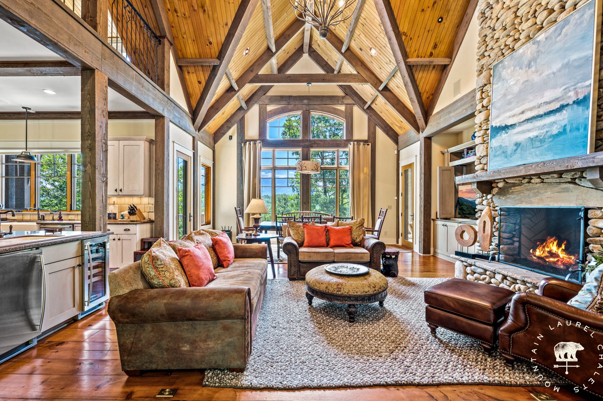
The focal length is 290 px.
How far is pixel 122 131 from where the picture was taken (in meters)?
5.27

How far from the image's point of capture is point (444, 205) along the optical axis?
6.09 metres

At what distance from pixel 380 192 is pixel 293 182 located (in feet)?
8.70

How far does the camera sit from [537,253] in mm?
3274

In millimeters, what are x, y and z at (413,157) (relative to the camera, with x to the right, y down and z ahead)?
(2798, -1067, 7206)

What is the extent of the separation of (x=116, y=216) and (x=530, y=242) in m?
6.46

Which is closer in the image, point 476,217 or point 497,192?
point 497,192

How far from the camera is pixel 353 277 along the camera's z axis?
302cm

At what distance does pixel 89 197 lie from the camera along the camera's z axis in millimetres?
3010

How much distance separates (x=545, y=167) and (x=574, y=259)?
3.12ft

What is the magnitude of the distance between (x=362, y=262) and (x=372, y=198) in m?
4.61

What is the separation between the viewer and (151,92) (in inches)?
171

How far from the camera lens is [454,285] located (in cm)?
257

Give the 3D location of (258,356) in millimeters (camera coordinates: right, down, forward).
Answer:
(-333, 1199, 2186)

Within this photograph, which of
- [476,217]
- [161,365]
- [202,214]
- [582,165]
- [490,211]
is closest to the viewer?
[161,365]

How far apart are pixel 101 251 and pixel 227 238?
4.40ft

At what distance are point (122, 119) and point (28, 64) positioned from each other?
185cm

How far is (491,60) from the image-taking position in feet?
12.7

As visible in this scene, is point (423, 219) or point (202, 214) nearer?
point (423, 219)

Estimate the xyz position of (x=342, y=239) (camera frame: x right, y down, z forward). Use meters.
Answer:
(0.66, 0.63, 4.62)

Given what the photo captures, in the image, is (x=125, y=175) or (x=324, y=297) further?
(x=125, y=175)

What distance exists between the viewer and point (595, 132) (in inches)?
102

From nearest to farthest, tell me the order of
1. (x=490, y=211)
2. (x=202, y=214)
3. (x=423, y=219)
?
(x=490, y=211) < (x=423, y=219) < (x=202, y=214)
